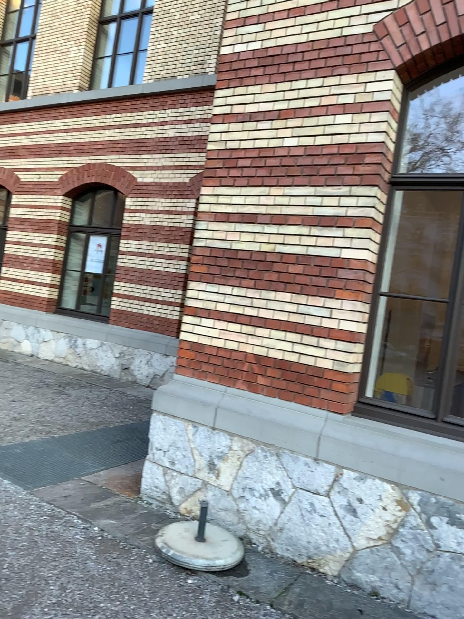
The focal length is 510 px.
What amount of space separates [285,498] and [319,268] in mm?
1594

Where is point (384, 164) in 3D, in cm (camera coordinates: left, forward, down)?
(-105, 352, -95)

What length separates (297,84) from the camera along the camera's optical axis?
381 cm

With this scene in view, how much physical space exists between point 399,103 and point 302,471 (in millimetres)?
2628

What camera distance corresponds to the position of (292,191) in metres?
3.75

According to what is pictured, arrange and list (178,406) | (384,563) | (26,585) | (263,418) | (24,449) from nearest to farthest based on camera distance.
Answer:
1. (26,585)
2. (384,563)
3. (263,418)
4. (178,406)
5. (24,449)

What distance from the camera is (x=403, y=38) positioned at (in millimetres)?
3453

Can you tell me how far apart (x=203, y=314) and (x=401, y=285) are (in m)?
1.59

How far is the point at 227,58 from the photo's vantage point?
4180mm

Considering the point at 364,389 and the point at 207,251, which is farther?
the point at 207,251

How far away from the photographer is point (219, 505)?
3766 mm

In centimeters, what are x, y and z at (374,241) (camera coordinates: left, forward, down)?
(-96, 344, -41)

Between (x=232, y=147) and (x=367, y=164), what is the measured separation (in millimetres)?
1122

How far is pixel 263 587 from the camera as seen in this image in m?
3.04

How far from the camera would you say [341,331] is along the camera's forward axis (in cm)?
350

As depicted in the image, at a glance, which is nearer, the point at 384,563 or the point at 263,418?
the point at 384,563

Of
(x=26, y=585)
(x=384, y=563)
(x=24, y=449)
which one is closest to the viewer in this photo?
(x=26, y=585)

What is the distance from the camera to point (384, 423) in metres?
3.41

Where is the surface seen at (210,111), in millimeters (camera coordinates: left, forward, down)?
(173, 4238, -1583)

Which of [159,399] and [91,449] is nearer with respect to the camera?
[159,399]

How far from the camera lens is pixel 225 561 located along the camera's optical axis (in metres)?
3.15

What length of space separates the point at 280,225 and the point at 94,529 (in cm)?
249

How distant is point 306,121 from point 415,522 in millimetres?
2781
